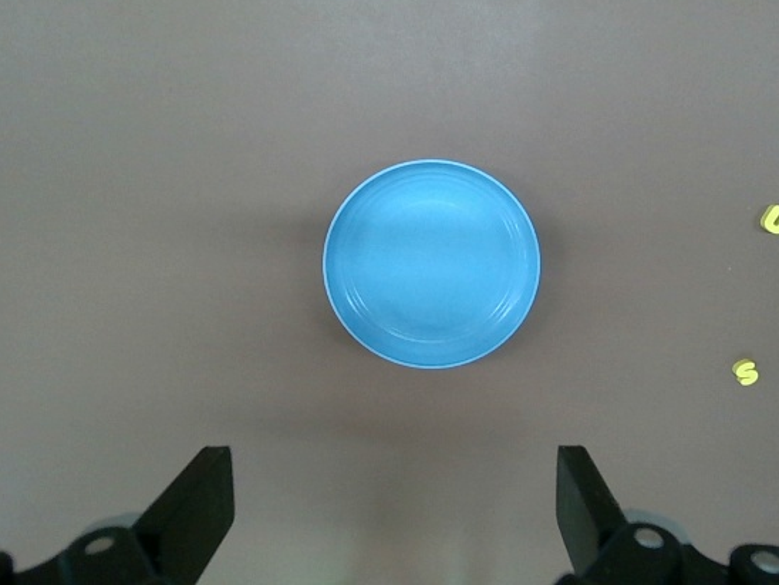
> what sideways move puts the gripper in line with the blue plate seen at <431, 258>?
Right: 0.010 meters.
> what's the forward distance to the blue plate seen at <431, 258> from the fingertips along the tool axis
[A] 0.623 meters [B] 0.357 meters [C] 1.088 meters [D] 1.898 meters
B
